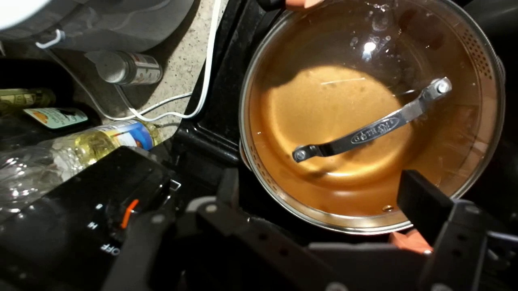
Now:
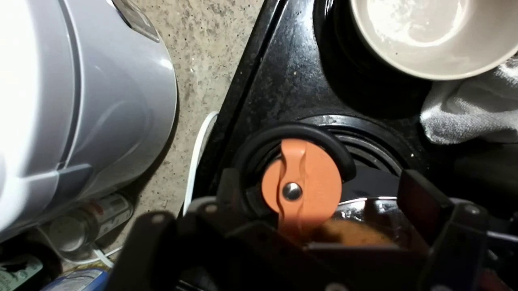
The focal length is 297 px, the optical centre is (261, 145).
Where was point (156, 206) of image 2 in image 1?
[182, 72]
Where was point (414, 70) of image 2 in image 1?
out of view
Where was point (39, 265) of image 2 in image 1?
[85, 117]
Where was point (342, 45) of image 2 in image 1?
out of view
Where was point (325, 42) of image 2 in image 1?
out of view
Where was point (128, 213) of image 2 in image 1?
[159, 74]
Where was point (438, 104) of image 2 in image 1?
out of view
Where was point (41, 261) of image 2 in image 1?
[86, 115]
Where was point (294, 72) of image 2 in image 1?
out of view
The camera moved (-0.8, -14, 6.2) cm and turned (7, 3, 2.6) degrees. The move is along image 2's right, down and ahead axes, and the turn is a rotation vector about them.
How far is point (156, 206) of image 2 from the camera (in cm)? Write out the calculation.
In image 1: (182, 72)
Lens distortion: small
Without the rotation = (182, 72) rotated by (-7, -3, -2.6) degrees = (165, 113)
Parallax in y = 113 - 206 = -93 px
Pixels from centre = 113 - 145 = -32 px
Depth = (focal length · move down - pixels from centre · move ahead) / parallax = (297 · (-14) - (-32) · 6.2) / (-93) = (-4158 - (-198.4)) / (-93) = -3959.6 / (-93) = 42.6 cm
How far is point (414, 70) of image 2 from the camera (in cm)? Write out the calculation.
In image 1: out of view, so can't triangulate
Estimated depth ≈ 24.5 cm
